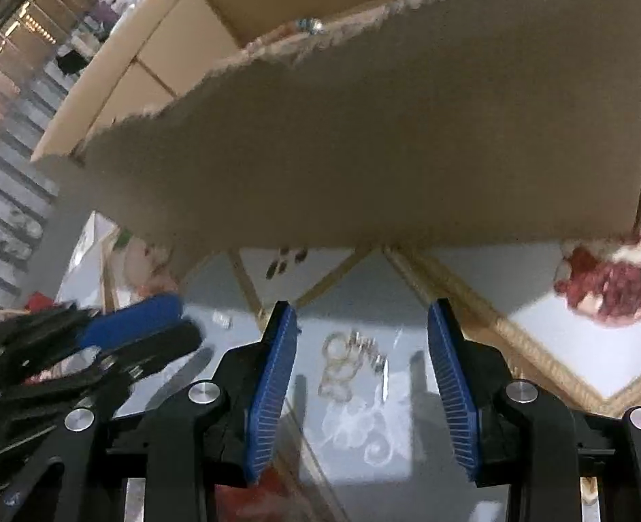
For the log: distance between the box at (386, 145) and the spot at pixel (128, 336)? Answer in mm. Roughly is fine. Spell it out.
One hundred seventy millimetres.
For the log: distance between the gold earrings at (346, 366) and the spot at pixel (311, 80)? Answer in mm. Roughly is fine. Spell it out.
One hundred fifteen millimetres.
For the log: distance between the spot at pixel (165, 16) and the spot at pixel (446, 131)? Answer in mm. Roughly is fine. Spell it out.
Two hundred ninety millimetres.
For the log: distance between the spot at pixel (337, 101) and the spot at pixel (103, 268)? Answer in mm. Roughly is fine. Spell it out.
Three hundred twelve millimetres.
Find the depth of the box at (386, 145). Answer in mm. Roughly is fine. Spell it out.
One hundred nine millimetres.
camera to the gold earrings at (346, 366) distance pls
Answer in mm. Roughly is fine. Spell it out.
One hundred sixty-eight millimetres.
